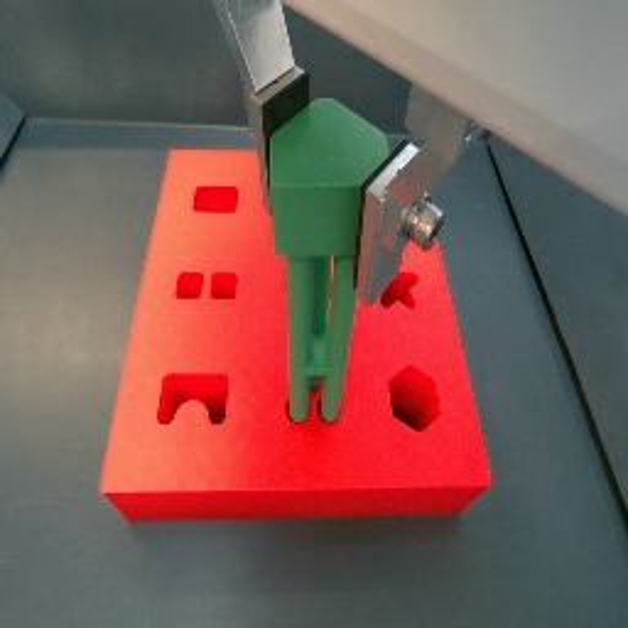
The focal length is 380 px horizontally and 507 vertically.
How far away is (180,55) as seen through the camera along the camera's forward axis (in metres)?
0.395

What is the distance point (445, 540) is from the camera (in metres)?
0.259

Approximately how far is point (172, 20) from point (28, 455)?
31.9cm

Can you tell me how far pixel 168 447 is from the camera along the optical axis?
0.734 ft

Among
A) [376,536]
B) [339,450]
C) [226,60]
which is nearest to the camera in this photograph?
[339,450]

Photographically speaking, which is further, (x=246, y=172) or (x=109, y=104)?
(x=109, y=104)

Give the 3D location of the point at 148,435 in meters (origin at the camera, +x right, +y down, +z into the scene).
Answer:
(-0.094, 0.054, 0.226)

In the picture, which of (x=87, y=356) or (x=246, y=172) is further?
(x=246, y=172)

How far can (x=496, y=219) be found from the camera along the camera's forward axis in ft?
1.325

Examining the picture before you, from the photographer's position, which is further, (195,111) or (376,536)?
(195,111)

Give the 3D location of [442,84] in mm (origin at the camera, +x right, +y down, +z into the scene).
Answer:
(26, -33, 73)

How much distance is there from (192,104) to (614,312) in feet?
1.409

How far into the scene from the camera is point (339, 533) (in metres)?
0.256

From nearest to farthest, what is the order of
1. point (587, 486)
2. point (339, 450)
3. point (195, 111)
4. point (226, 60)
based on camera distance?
point (339, 450), point (587, 486), point (226, 60), point (195, 111)

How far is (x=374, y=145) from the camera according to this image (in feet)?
0.433

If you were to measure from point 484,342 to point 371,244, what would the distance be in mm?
256

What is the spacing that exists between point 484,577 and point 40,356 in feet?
1.131

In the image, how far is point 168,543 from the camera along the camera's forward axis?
24.5 cm

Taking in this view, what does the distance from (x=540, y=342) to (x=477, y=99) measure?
32.5 centimetres

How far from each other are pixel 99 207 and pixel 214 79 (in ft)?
0.515

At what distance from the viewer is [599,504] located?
277 mm

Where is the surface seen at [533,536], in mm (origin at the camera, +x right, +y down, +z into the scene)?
(158, 116, 264)

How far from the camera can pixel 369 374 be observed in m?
0.255
